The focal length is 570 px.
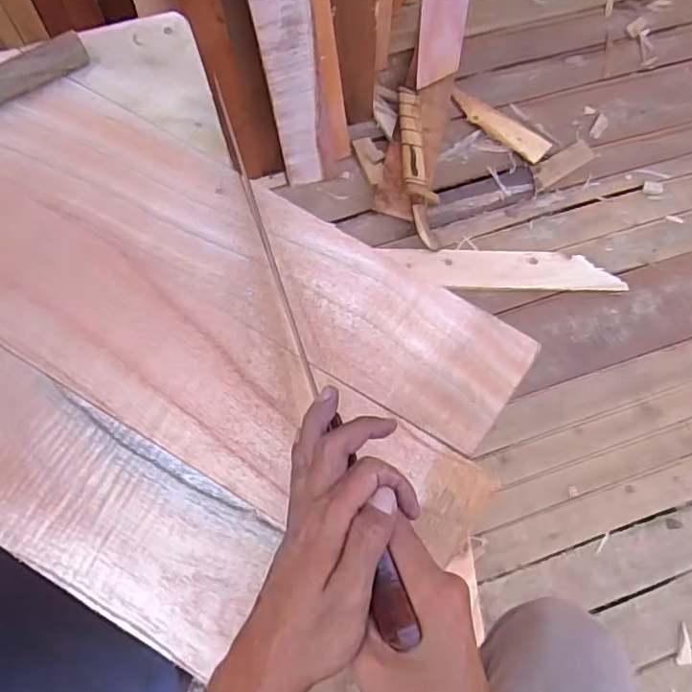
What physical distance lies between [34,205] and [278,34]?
78.2 cm

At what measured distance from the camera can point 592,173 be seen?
1488 mm

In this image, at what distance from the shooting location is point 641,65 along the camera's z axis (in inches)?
64.90

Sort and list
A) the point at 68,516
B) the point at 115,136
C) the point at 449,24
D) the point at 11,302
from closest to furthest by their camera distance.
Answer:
the point at 68,516 → the point at 11,302 → the point at 115,136 → the point at 449,24

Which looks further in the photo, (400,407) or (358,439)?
(400,407)

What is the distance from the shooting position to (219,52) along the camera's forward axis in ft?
3.72

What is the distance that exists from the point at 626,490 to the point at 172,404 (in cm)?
111.1

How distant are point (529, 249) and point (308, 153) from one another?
0.59 m

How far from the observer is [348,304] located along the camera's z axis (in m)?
0.49

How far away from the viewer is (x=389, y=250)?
1.36 meters

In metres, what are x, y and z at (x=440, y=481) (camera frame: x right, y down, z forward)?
(0.074, 0.107, 0.447)

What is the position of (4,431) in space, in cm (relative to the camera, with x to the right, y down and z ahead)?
(-26.2, 6.6, 43.2)

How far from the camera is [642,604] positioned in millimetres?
1149

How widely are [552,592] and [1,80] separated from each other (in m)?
1.21

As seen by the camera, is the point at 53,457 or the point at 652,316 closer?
the point at 53,457

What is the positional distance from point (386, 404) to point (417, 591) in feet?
0.61

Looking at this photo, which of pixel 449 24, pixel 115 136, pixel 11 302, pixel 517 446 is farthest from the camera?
pixel 449 24

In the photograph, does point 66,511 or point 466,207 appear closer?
point 66,511

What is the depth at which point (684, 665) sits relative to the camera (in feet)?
3.63

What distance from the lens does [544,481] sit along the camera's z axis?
1.23 meters

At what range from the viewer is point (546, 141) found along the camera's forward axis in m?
1.49

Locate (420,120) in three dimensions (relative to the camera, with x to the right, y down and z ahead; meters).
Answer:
(0.193, -0.586, 1.477)

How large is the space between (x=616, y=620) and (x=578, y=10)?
1.65 meters
